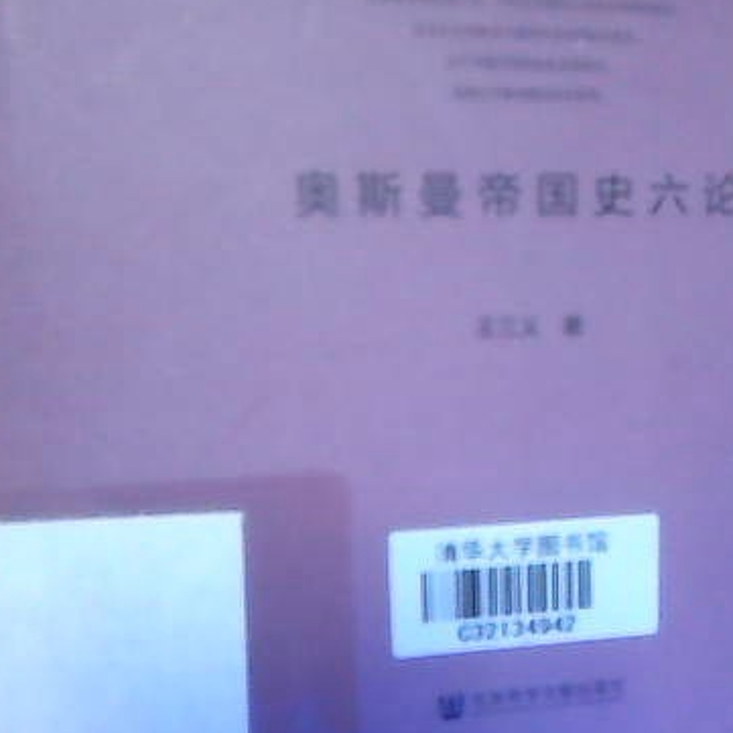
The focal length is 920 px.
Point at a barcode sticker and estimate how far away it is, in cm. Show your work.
Pixel: (524, 587)
Opposite edges: (392, 595), (656, 576)
Size in pixels = sqrt((656 - 392)^2 + (595 - 576)^2) = 265 px
True size ≈ 4.1 cm
Depth = focal length * true size / size in pixels = 920 * 4.1 / 265 = 14.2 cm
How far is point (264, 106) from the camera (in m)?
0.12
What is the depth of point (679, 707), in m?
0.14
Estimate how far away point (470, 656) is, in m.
0.14
